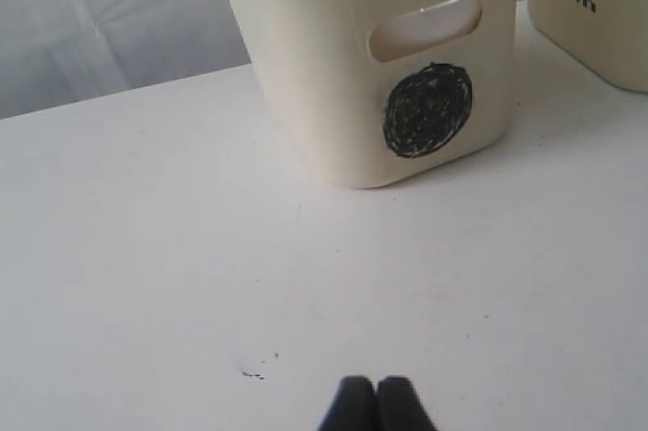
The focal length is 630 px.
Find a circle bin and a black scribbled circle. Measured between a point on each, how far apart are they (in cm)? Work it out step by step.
Circle bin: at (384, 103), depth ≈ 41.5 cm
Black scribbled circle: at (429, 105), depth ≈ 42.9 cm
Gap in the image plane ≈ 3.1 cm
Depth gap = 42.9 - 41.5 = 1.4 cm
Distance = sqrt(gap in the image plane^2 + depth gap^2) = sqrt(3.1^2 + 1.4^2) = 3.4 cm
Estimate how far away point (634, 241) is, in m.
0.38
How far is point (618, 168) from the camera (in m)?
0.44
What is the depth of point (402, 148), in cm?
44.4
